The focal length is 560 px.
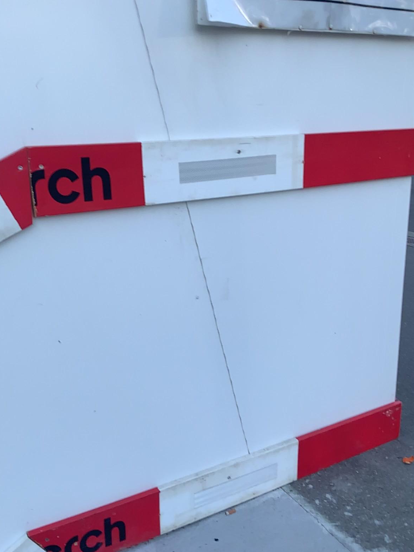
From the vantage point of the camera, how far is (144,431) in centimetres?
152

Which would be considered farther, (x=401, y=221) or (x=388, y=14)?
(x=401, y=221)

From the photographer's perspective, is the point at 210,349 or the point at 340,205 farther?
the point at 340,205

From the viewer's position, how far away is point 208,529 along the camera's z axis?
1648 mm

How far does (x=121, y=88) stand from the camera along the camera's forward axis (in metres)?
1.27

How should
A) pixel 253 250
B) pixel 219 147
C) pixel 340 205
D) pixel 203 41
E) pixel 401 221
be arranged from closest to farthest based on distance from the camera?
pixel 203 41 → pixel 219 147 → pixel 253 250 → pixel 340 205 → pixel 401 221

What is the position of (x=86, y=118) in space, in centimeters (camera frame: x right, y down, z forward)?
(-27, -35, 125)

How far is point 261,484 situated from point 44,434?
2.35 ft

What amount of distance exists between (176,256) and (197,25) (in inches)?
21.7

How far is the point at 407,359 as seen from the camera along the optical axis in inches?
110

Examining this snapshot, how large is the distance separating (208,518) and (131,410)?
462 mm

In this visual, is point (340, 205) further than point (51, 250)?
Yes

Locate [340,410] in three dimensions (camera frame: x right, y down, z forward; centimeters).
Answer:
(45, 45, 191)

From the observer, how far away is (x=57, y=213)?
1245 mm

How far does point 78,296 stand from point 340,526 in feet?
3.40

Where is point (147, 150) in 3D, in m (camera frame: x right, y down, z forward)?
(-0.14, -0.30, 1.32)

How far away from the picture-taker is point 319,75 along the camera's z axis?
5.08ft

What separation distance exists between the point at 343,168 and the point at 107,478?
1090mm

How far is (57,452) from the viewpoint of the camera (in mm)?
1400

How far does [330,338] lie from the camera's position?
180 cm

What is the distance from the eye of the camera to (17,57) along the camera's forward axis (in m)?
1.15

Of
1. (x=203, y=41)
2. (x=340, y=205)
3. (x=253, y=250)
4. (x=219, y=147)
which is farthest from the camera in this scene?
(x=340, y=205)

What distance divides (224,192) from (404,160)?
27.4 inches
